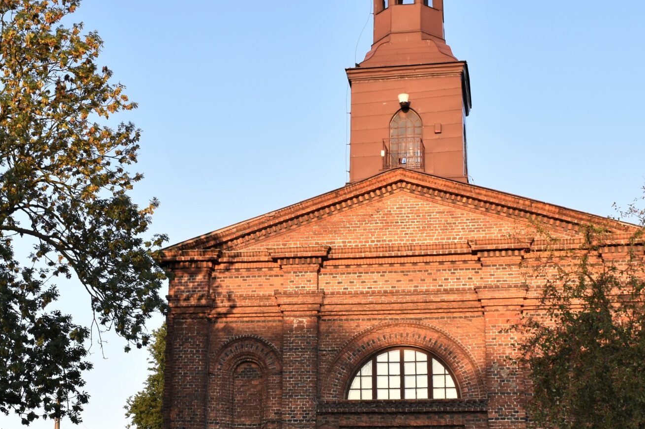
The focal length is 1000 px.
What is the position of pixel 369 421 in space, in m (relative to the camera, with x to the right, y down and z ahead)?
(1.17, 5.18, 24.91)

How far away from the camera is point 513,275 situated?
83.5 feet

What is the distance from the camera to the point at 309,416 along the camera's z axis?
25.0m

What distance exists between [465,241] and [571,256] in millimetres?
3992

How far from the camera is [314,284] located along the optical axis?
26.1 metres

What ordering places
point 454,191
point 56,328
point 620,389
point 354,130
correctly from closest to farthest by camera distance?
point 620,389
point 56,328
point 454,191
point 354,130

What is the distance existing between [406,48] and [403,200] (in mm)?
6968

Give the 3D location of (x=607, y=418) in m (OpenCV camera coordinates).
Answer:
(5.19, 3.73, 18.47)

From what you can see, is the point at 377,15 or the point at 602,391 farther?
the point at 377,15

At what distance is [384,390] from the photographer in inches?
1004

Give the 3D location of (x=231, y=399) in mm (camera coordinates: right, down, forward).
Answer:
(-2374, 4854, 25973)

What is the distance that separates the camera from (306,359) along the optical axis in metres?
25.5

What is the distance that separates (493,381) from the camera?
24537mm

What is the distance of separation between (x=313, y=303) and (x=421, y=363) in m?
3.12

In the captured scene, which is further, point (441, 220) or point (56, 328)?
point (441, 220)

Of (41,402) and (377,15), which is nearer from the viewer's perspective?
(41,402)

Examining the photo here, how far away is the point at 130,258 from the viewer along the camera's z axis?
23330 millimetres

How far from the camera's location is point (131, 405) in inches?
1879

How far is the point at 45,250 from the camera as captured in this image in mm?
22841

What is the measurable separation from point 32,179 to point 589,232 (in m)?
12.1

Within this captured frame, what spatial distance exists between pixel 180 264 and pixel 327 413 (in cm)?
571

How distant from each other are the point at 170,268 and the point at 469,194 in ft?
26.9

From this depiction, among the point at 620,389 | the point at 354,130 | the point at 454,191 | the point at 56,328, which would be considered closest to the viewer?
the point at 620,389
